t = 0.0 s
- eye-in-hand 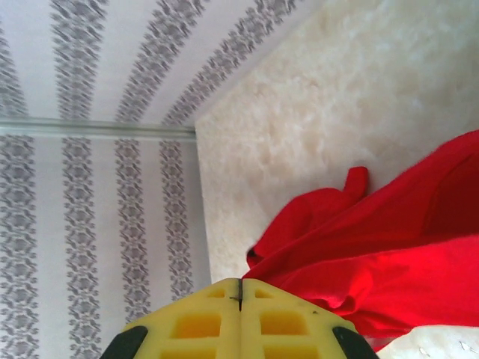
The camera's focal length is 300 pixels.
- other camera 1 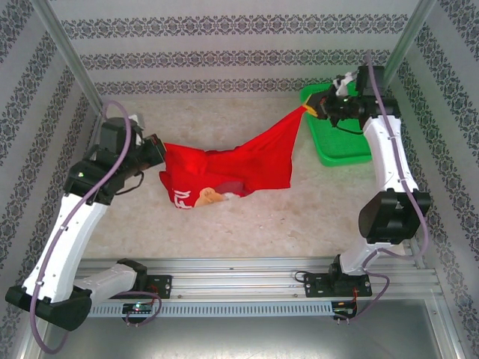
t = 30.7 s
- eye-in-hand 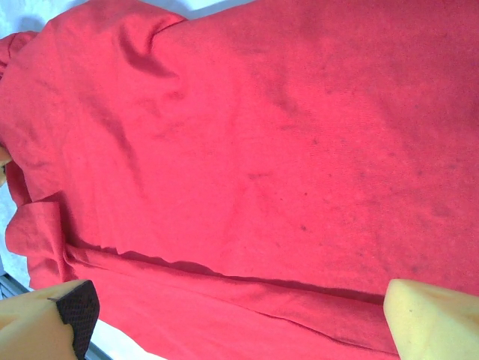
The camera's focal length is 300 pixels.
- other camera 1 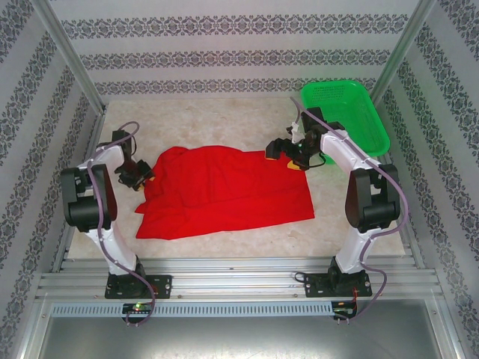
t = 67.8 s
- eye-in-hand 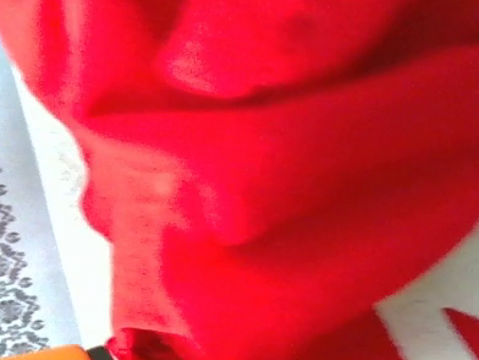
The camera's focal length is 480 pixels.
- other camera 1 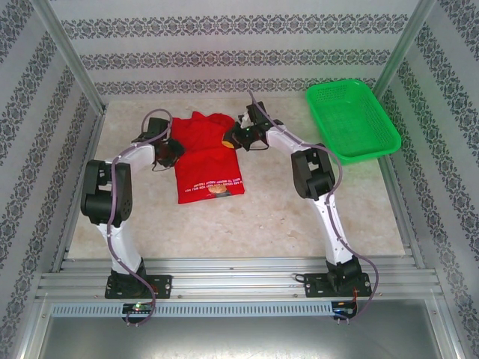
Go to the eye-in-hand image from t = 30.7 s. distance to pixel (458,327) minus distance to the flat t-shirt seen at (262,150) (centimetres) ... -13.0
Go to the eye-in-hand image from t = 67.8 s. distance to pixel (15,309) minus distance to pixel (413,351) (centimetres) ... 52.1
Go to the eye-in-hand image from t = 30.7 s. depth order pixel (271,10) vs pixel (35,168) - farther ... pixel (35,168)
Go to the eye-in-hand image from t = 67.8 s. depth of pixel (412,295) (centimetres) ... 7.5
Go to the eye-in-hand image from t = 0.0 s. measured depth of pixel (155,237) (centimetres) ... 88.0
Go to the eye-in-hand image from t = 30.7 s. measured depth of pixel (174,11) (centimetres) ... 21.2
